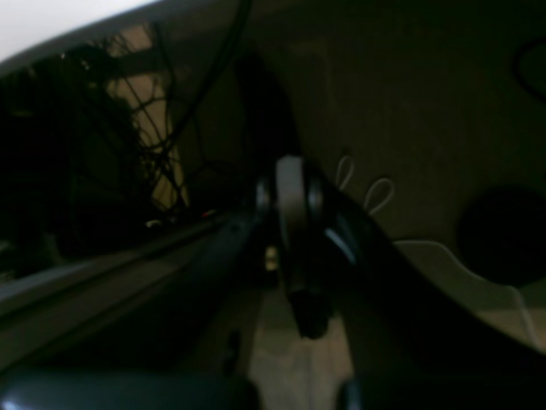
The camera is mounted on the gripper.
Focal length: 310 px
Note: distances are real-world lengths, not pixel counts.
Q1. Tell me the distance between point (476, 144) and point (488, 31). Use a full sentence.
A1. Measured in 3D, the distance from point (476, 144) to point (488, 31) is 10.4 cm.

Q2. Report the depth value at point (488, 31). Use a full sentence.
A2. Relative to the camera, point (488, 31) sits at a depth of 27.0 cm.

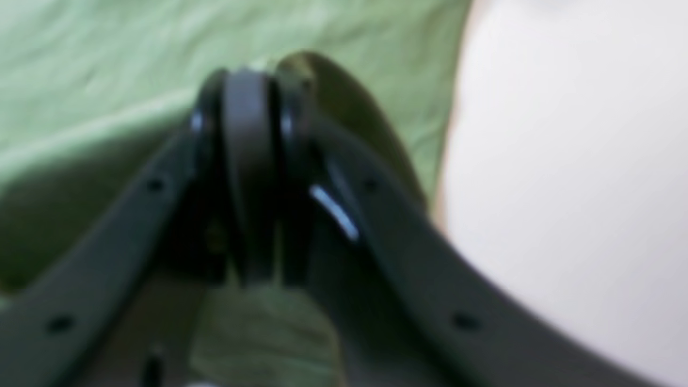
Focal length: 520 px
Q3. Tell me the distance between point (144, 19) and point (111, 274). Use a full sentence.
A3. Measured in 3D, the distance from point (144, 19) to point (111, 274) is 17.5 cm.

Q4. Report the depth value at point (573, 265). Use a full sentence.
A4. Relative to the camera, point (573, 265) sits at a depth of 20.8 cm.

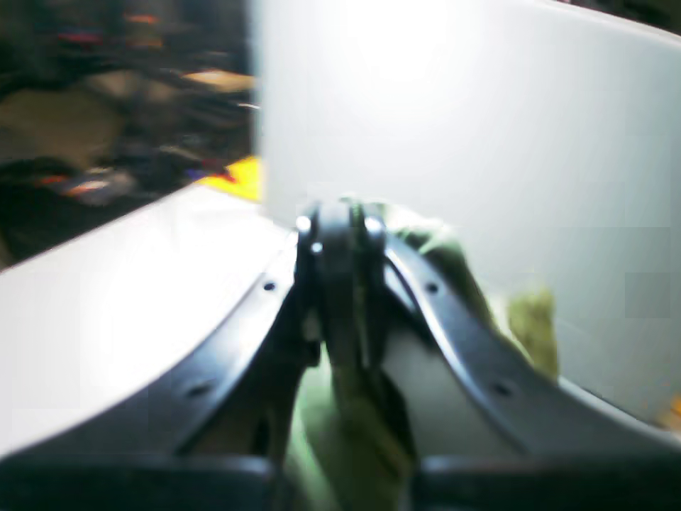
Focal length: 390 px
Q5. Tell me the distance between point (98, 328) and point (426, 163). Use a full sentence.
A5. Measured in 3D, the distance from point (98, 328) to point (426, 163) is 46.8 cm.

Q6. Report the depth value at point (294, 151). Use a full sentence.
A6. Relative to the camera, point (294, 151) sits at a depth of 62.6 cm.

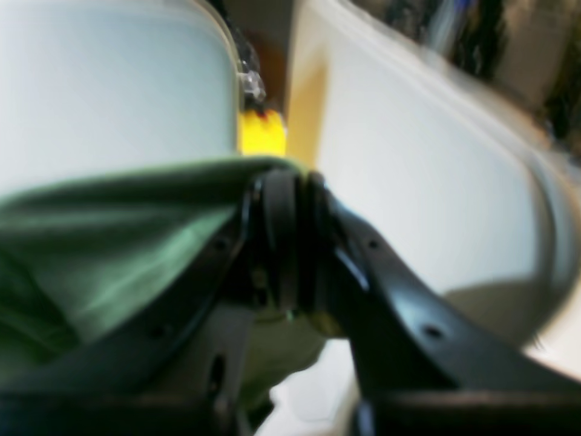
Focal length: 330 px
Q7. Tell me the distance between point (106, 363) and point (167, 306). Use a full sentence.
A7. Measured in 3D, the distance from point (106, 363) to point (167, 306) is 1.5 cm.

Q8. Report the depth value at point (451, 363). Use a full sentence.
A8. Relative to the camera, point (451, 363) sits at a depth of 5.0 cm.

